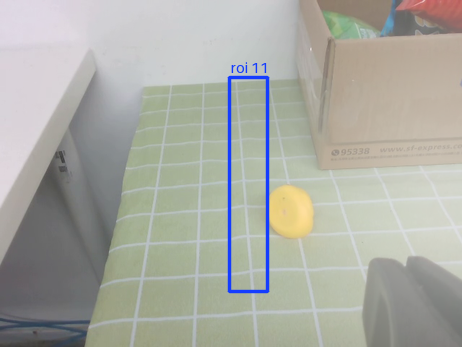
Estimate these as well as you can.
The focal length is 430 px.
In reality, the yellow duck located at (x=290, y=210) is 4 cm wide.
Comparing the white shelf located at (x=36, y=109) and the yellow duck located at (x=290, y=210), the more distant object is the white shelf.
